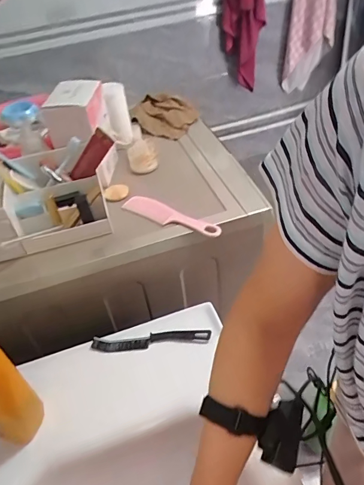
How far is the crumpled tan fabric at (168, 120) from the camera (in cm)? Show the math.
Edges: (130, 116), (199, 116)
True size across the line of sight ≈ 17.4 cm
Size in the image = 199 - 130 = 69 px
Focal length ≈ 380 px
Depth = focal length · true size / size in the image = 380 · 17.4 / 69 = 95.8 cm
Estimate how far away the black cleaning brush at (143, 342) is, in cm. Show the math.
Edges: (90, 346), (210, 335)
True size across the line of sight ≈ 21.5 cm
Size in the image = √((210 - 90)² + (346 - 335)²) = 121 px
Depth = focal length · true size / size in the image = 380 · 21.5 / 121 = 67.5 cm
